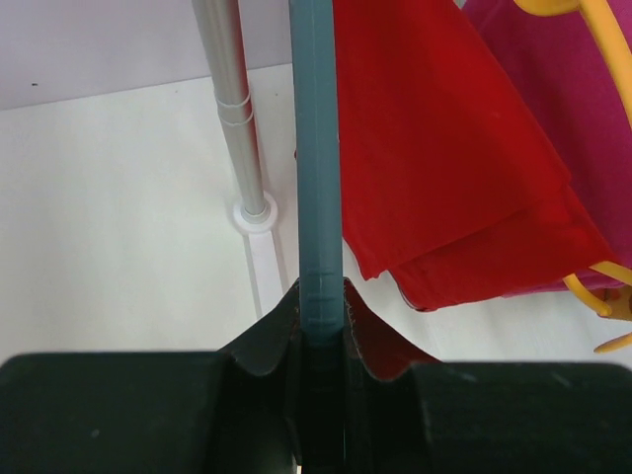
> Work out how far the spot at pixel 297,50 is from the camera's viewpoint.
Somewhere near 9.4 centimeters.
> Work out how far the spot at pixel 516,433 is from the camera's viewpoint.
Somewhere near 2.9 centimeters.
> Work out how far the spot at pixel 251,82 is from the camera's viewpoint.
Somewhere near 53.6 centimeters.
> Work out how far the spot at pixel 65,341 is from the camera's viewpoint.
Somewhere near 44.2 centimeters.
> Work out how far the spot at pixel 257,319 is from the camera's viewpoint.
Somewhere near 47.0 centimeters.
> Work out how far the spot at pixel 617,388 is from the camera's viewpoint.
Somewhere near 3.1 centimeters.
